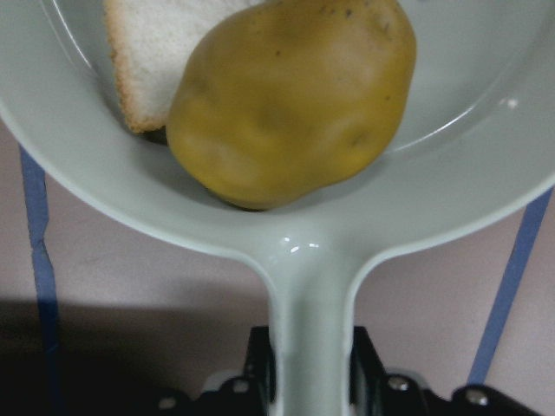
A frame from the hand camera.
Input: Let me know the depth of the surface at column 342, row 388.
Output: 13.3 cm
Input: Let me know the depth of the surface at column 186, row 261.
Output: 20.4 cm
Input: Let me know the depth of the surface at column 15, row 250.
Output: 19.9 cm
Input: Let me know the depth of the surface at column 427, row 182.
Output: 15.6 cm
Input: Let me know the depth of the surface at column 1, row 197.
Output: 19.0 cm
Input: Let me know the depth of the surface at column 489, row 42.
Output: 16.5 cm
